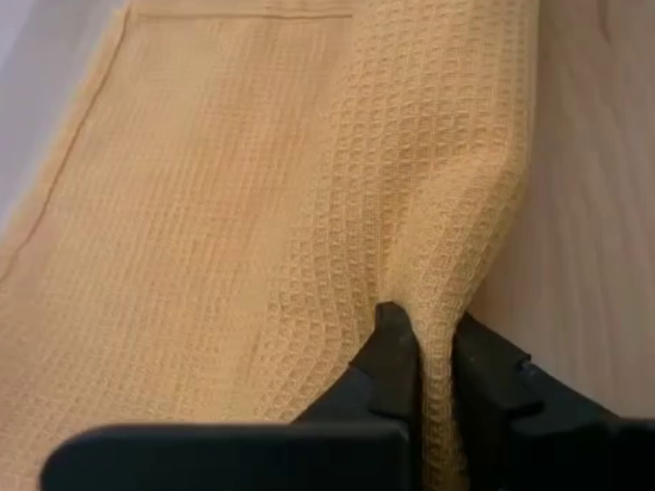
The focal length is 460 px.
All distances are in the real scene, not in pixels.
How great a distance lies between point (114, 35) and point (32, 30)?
76mm

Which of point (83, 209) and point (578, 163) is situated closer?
point (578, 163)

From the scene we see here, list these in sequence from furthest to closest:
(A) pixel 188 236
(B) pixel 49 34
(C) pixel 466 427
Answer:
(B) pixel 49 34, (A) pixel 188 236, (C) pixel 466 427

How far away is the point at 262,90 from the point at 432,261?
13.0 centimetres

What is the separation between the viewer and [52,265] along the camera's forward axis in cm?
19.8

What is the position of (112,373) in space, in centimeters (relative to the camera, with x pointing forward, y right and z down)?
(17.0, -7.6, 4.6)

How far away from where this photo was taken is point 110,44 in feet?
0.797

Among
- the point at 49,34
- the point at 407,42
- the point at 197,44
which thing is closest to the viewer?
the point at 407,42

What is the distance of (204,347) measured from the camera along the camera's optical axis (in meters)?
0.163

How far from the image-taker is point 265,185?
7.12 inches

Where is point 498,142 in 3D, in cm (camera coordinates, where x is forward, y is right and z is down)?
(11.3, 4.4, -2.6)

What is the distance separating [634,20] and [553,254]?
0.112 m

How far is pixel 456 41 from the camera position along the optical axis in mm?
120

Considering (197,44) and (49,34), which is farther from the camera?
(49,34)

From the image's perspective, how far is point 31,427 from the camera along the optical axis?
17.1 cm

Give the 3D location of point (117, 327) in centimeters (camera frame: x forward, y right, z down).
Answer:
(17.7, -7.7, 3.1)

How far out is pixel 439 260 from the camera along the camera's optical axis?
10.2 centimetres

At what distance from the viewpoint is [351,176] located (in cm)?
12.4

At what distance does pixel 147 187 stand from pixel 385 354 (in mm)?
154

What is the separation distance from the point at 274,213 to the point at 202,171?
1.59 inches

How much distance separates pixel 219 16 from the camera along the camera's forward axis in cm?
22.4

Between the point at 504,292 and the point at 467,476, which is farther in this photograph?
the point at 504,292

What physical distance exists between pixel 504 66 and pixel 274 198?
95mm
